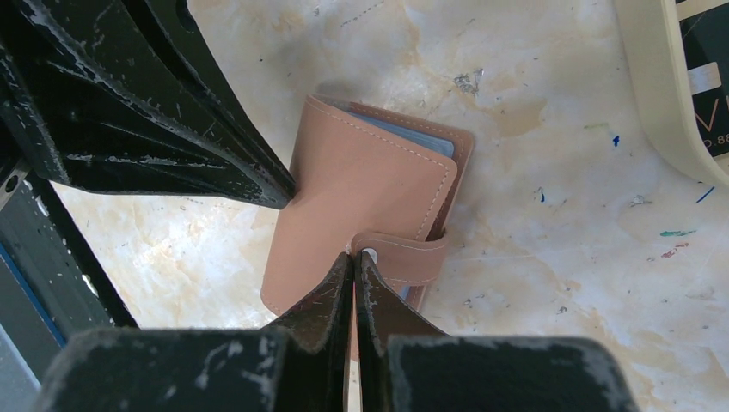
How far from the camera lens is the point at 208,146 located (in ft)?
0.39

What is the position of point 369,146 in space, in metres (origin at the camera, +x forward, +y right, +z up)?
(0.146, 0.002, 0.024)

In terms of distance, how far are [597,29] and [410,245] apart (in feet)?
0.35

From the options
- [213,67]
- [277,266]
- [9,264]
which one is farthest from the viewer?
[9,264]

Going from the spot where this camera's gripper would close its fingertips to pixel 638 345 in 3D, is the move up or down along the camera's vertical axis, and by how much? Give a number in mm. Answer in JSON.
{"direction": "down", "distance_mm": 40}

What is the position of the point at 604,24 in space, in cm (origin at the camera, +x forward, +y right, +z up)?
(13.6, 8.9, 6.8)

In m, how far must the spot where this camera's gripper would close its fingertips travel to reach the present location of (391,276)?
0.02

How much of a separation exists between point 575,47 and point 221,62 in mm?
162

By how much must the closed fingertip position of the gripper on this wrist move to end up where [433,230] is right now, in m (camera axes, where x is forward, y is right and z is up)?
(0.006, 0.033, 0.011)

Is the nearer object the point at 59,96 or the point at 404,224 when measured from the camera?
the point at 59,96

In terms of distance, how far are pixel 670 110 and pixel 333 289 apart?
110 mm

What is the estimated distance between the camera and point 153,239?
23.5 cm

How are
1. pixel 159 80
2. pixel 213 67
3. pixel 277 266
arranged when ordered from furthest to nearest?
1. pixel 277 266
2. pixel 213 67
3. pixel 159 80

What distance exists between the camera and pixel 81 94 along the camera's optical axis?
4.29 inches

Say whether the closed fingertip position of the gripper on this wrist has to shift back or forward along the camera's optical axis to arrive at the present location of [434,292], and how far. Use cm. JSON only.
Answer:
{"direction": "forward", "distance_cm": 3.5}

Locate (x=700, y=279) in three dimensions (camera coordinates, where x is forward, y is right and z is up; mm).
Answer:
(147, 135, -28)

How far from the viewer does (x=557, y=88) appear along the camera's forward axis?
14.6 cm

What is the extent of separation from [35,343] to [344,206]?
31.0 cm

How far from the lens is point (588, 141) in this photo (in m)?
0.15

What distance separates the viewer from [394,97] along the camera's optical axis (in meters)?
0.17

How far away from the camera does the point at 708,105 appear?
0.12m

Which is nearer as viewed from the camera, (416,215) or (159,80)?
(159,80)

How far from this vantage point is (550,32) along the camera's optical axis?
142 mm

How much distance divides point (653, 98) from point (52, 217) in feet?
1.14

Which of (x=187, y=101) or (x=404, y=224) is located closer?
(x=187, y=101)

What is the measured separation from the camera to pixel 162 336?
0.110ft

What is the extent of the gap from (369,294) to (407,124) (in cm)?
9.2
